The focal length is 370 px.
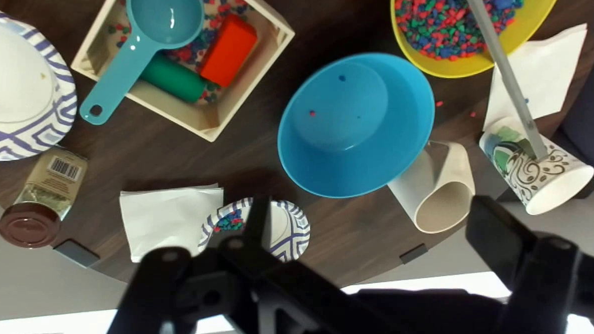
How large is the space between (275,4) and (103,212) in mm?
321

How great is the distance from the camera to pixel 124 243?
1.605 ft

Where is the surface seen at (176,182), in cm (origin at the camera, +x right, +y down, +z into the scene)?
(-14.9, 1.9, 45.4)

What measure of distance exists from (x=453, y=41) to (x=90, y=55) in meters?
0.344

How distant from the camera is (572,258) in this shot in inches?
4.19

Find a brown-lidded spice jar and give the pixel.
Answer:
(50, 192)

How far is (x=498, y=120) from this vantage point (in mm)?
511

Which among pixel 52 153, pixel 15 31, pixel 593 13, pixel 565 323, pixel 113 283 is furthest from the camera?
pixel 113 283

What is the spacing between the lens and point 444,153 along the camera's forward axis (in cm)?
44.2

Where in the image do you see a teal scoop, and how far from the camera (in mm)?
[169,18], 319 mm

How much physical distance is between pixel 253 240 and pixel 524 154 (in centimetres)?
44.7

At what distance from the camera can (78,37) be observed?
1.112ft

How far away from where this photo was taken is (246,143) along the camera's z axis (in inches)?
17.49

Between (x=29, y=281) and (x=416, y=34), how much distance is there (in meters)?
0.946

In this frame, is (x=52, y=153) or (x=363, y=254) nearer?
(x=52, y=153)

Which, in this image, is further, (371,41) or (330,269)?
(330,269)

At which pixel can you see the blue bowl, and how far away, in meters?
[357, 122], 0.456 meters

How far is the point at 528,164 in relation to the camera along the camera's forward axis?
1.464ft

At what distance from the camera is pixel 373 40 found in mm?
404

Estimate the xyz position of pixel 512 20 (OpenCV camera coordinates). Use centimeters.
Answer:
(22.4, -15.3, 38.0)

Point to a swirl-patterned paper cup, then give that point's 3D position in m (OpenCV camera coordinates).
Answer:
(522,177), at (0.278, 0.014, 0.451)

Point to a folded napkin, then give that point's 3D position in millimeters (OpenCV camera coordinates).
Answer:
(169,215), at (-161, 61, 464)

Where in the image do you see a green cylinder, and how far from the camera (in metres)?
(175, 77), 0.350 metres
